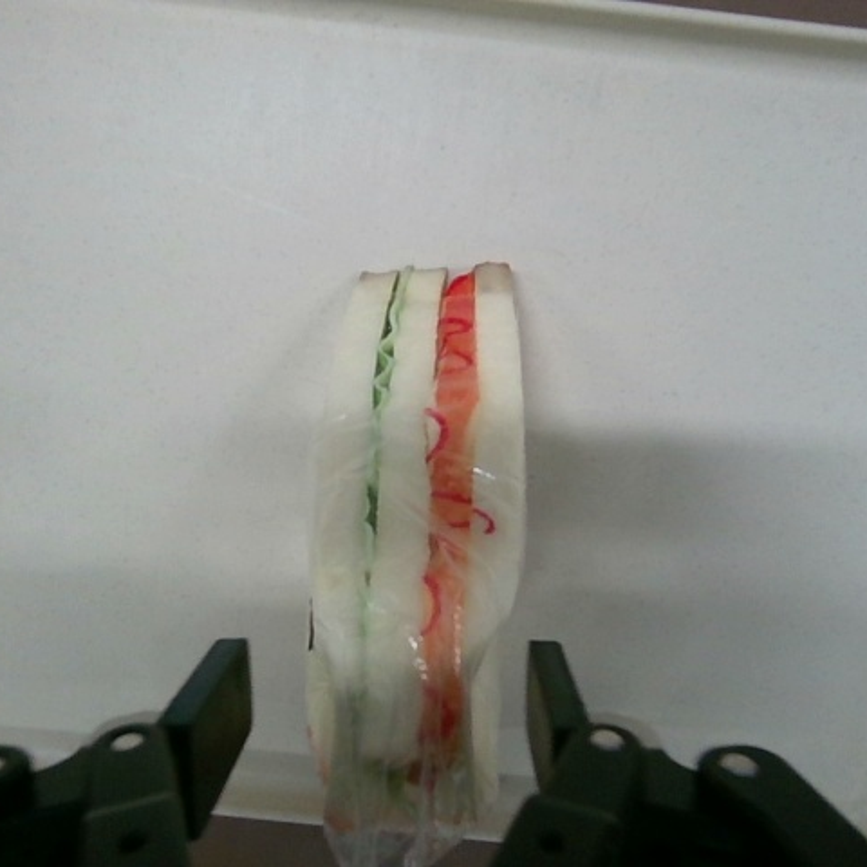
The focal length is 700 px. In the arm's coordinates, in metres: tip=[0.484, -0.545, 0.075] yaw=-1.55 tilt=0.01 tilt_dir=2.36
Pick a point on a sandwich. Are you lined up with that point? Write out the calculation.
Sandwich: at (418, 562)
Spot straight below the gripper: (391, 667)
Error right in the image ≈ 0.007 m
Error up in the image ≈ 0.027 m
Image right, in the arm's axes = (cos(yaw), sin(yaw)) = (cos(-1.55), sin(-1.55)) = (0.021, -1.000)
Image up, in the arm's axes = (-sin(yaw), cos(yaw)) = (1.000, 0.021)
Move = error right · image right + error up · image up = 0.007 · (0.021, -1.000) + 0.027 · (1.000, 0.021) = (0.027, -0.006) m
Target = tip + move = (0.484, -0.545) + (0.027, -0.006) = (0.511, -0.551) m
Length of the move = √(0.027² + (-0.006)²) = 0.028 m
Lined up (within 0.02 m)? 0.028 ≥ 0.02, so no
